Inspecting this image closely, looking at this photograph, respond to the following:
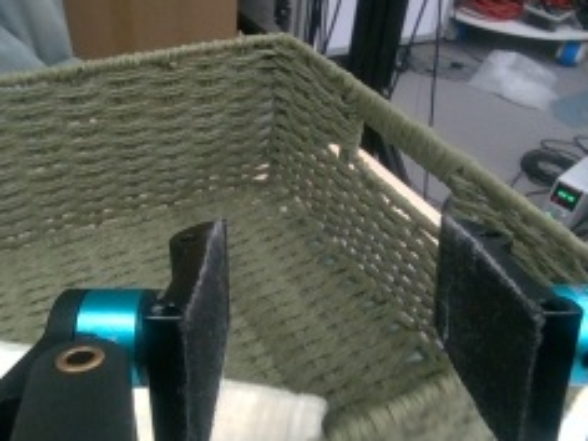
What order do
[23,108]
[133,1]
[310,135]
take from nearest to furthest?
1. [23,108]
2. [310,135]
3. [133,1]

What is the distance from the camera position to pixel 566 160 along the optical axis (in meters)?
1.804

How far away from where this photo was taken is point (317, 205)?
1.225 ft

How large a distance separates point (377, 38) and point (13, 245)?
1.023 m

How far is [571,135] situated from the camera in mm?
1994

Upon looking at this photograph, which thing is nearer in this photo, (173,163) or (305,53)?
(305,53)

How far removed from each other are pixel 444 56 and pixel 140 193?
92.64 inches

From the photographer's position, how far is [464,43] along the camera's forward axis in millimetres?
2586

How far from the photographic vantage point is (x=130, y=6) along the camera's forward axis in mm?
1531

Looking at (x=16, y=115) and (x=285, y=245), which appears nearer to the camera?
(x=16, y=115)

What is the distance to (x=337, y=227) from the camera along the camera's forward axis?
35.9cm

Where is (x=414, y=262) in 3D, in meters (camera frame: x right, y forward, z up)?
(0.066, 0.298, -0.023)

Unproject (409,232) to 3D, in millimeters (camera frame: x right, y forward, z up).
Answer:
(63, 298, -7)

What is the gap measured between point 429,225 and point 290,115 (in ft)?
0.435

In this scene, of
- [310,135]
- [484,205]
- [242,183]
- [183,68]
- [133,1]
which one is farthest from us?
[133,1]

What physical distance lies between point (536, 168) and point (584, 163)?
0.870 ft

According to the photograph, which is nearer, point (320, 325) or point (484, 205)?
point (484, 205)

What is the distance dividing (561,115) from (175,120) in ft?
6.875

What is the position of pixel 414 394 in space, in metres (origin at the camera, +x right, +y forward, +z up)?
(0.034, 0.153, -0.050)

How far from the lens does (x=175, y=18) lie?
5.315 ft

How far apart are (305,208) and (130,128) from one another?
0.130 meters

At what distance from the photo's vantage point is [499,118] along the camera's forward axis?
205.5cm

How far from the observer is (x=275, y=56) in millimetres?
356
